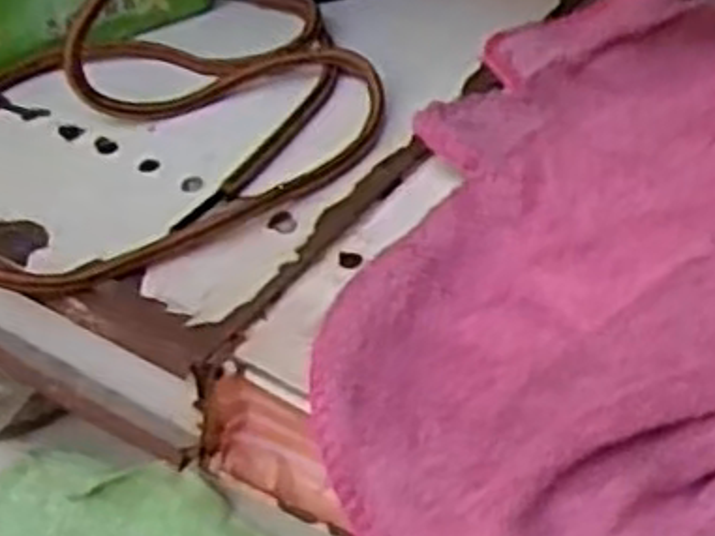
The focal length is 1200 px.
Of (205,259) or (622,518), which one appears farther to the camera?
(205,259)

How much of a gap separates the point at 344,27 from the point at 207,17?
4.9 centimetres

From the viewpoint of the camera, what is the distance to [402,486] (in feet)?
0.80

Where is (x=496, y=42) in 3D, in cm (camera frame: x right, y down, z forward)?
(4.2, -6.8, 35.7)

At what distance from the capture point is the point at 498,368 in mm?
260

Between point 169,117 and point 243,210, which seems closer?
point 243,210

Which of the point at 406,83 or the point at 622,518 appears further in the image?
the point at 406,83

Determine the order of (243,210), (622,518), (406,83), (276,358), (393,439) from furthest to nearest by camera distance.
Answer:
(406,83)
(243,210)
(276,358)
(393,439)
(622,518)

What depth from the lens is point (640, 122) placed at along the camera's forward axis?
0.945ft

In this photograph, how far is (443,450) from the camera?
24.3 centimetres

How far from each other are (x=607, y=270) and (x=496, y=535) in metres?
0.07

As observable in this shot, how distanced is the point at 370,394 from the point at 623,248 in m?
0.07

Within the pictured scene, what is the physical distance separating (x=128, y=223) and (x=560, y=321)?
11.7 cm

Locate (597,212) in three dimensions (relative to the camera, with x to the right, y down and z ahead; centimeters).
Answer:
(5.6, -1.3, 27.8)

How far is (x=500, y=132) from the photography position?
0.30m

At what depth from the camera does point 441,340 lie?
0.869 feet

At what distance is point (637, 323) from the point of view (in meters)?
0.25

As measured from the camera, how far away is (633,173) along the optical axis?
0.28 metres

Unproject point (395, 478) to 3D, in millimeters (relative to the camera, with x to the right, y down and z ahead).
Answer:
(8, 42, 245)

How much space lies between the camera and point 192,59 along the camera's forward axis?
1.225ft

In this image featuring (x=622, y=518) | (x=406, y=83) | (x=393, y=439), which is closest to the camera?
(x=622, y=518)

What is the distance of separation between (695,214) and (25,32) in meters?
0.21
